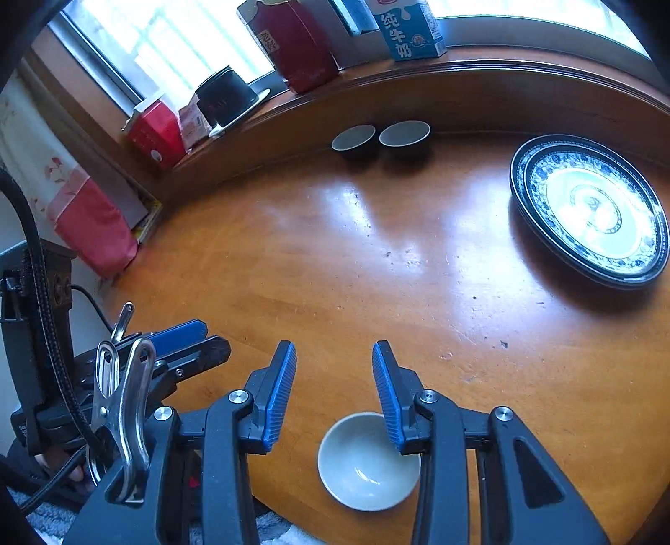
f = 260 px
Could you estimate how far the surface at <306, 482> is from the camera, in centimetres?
approximately 13.8 centimetres
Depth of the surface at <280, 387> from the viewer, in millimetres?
approximately 87 millimetres
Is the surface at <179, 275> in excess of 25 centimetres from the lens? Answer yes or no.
yes
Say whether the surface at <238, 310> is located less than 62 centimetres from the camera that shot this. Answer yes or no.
yes
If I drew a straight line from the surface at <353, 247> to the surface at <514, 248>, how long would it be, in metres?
approximately 0.139 metres
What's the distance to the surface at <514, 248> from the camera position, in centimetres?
approximately 16.0 centimetres
